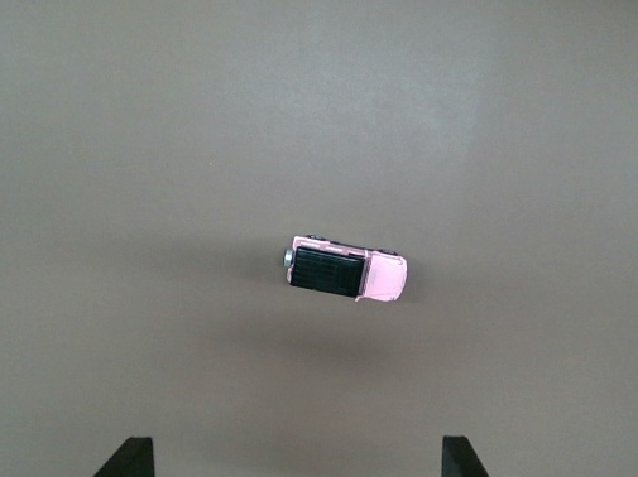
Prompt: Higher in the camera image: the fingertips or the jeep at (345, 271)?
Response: The jeep at (345, 271).

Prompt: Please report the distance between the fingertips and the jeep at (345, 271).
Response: 339 mm.

